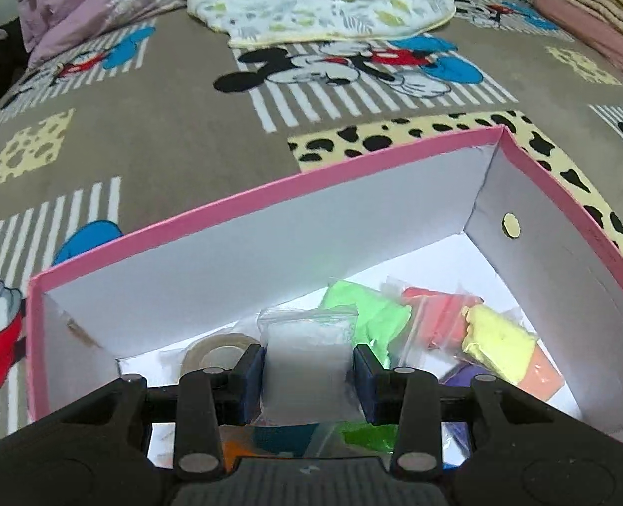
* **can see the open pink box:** Yes.
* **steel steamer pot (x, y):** Not in this picture.
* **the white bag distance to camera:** 5.6 inches.
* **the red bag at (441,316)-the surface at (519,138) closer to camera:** The red bag at (441,316).
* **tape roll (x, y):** (217,351)
